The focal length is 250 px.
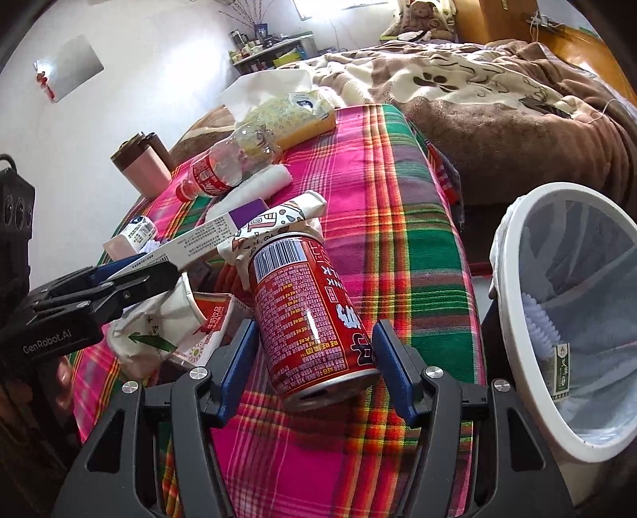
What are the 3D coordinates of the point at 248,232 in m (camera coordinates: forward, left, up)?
(0.150, 0.040, 0.020)

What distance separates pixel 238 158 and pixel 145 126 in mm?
1466

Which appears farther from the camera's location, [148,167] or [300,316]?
[148,167]

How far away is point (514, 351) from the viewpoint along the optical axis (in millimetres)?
96

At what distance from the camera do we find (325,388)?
84 millimetres

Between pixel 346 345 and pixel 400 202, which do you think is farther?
pixel 400 202

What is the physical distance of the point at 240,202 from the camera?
22.9 cm

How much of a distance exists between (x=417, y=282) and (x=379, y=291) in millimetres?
25

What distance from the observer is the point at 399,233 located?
6.59 inches

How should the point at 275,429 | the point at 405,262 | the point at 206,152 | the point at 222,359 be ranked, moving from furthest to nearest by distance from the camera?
the point at 206,152 → the point at 405,262 → the point at 275,429 → the point at 222,359

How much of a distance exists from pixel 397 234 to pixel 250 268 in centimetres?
10.3

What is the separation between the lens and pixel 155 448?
51 millimetres

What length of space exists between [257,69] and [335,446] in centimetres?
270.4

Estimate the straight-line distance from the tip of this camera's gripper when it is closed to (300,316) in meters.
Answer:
0.032

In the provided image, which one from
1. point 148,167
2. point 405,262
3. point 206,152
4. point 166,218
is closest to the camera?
point 405,262

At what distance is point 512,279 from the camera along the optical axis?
4.55 inches

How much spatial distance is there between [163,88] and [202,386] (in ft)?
6.230

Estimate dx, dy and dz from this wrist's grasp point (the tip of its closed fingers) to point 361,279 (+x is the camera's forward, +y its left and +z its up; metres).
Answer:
(0.028, -0.031, 0.027)

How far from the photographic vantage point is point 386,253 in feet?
0.532

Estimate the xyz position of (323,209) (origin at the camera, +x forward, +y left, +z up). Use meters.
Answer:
(0.162, -0.007, 0.037)

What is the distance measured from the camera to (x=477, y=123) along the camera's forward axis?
33.9 centimetres

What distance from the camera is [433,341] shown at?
120 millimetres

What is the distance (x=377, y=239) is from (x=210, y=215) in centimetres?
17.1

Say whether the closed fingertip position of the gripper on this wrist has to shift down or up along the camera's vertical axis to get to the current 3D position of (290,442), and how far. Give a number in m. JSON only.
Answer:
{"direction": "down", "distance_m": 0.062}

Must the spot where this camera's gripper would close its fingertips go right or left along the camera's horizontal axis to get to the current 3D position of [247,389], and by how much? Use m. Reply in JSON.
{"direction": "left", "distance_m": 0.042}

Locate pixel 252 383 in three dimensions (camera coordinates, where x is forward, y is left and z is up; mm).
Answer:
(139, 38, -76)

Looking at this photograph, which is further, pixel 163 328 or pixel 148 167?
pixel 148 167
